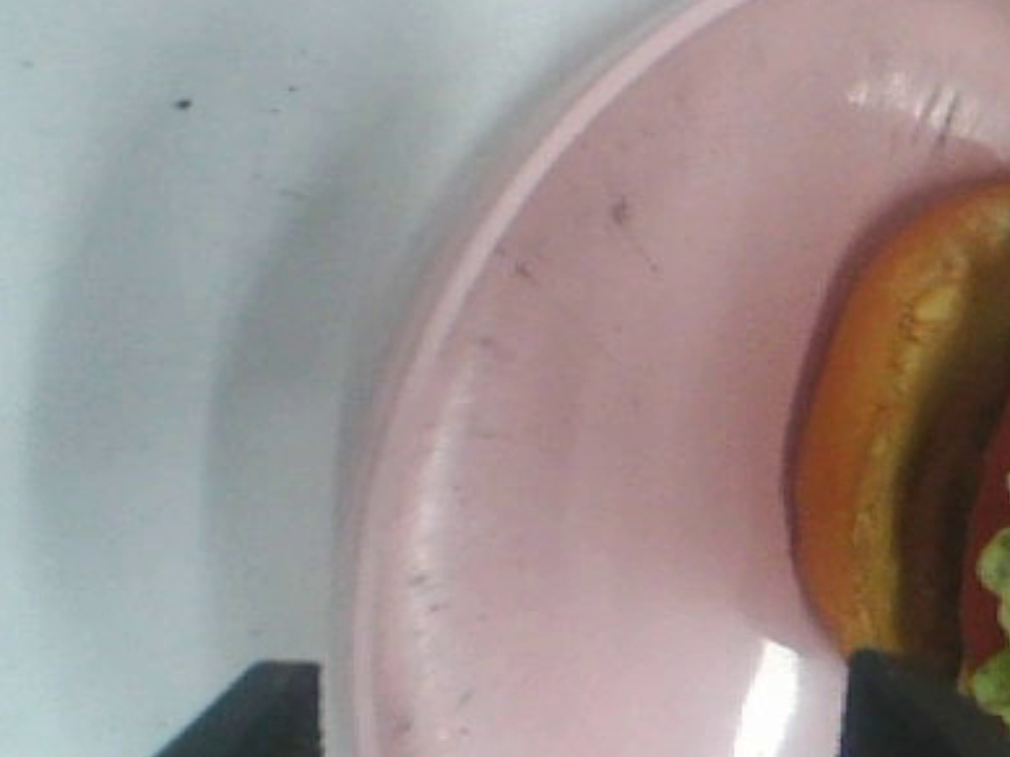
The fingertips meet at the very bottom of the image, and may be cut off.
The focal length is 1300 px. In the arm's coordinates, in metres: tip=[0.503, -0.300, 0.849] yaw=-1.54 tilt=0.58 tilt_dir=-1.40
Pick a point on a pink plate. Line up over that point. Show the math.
Pink plate: pixel (584, 623)
Going straight down, the gripper lands at: (253, 492)
Gap right in the image ≈ 0.054 m
Gap up in the image ≈ -0.032 m
Image right, in the arm's axes = (cos(yaw), sin(yaw)) = (cos(-1.54), sin(-1.54)) = (0.031, -1.000)
Image up, in the arm's axes = (-sin(yaw), cos(yaw)) = (1.000, 0.031)
Move = gap right × image right + gap up × image up = 0.054 × (0.031, -1.000) + (-0.032) × (1.000, 0.031) = (-0.030, -0.055) m
Target = tip + move = (0.503, -0.300) + (-0.030, -0.055) = (0.473, -0.355) m
Length of the move = √((-0.030)² + (-0.055)²) = 0.063 m
Lined up before the move (within 0.02 m)? 0.063 ≥ 0.02, so no
